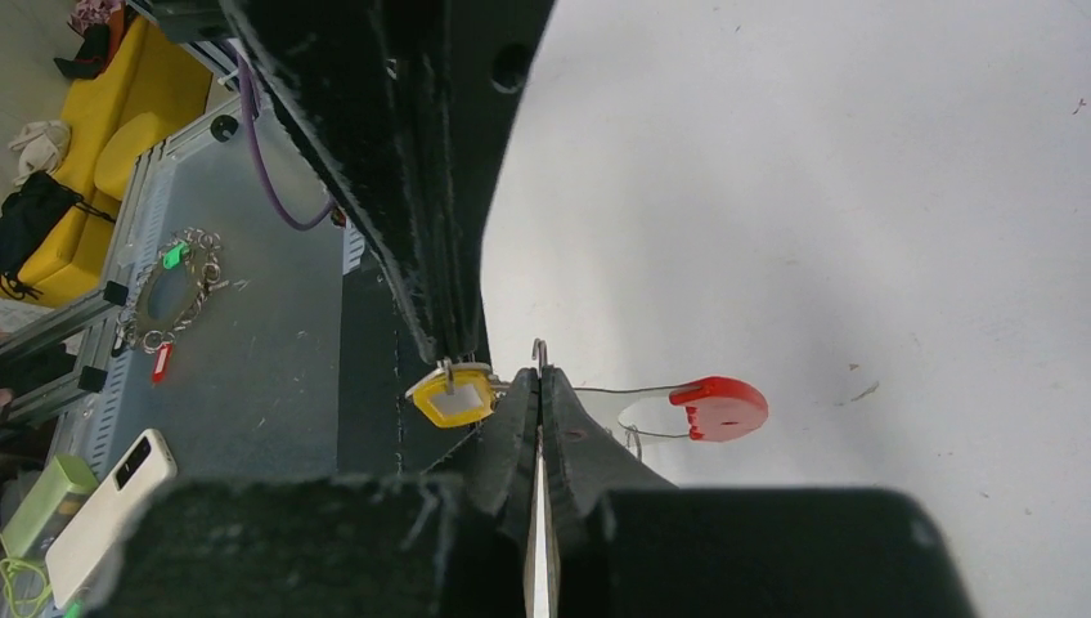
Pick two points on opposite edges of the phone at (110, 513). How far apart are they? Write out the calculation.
Physical size ≈ 17.6 cm
Opposite edges: (53, 585), (165, 444)
Apparent size = sqrt((165 - 53)^2 + (585 - 444)^2) = 180 px
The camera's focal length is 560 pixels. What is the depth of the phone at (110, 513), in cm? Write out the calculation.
Depth = focal length * physical size / apparent size = 560 * 17.6 / 180 = 54.8 cm
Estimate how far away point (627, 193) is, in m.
0.45
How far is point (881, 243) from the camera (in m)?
0.35
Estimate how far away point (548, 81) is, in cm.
54.2
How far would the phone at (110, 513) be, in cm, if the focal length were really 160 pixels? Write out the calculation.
Depth = focal length * physical size / apparent size = 160 * 17.6 / 180 = 15.6 cm
